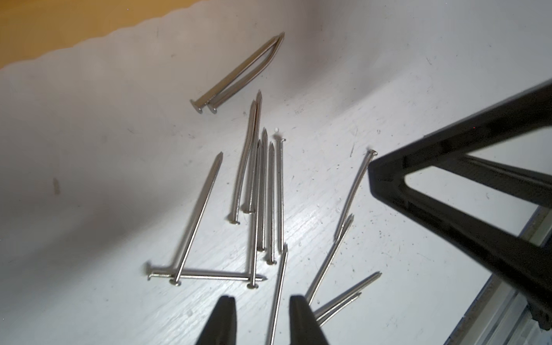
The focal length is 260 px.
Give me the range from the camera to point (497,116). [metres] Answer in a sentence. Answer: Point (497,116) is at a depth of 0.075m.
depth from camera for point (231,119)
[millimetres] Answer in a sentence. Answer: Along the camera's viewing axis, point (231,119) is 163mm out.
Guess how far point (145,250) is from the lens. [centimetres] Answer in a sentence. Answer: Point (145,250) has a depth from the camera of 14.4cm.
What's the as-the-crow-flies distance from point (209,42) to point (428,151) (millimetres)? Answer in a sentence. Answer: The vector from point (209,42) to point (428,151) has a length of 131mm.
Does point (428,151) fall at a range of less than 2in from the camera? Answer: No.
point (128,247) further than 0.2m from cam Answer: No.
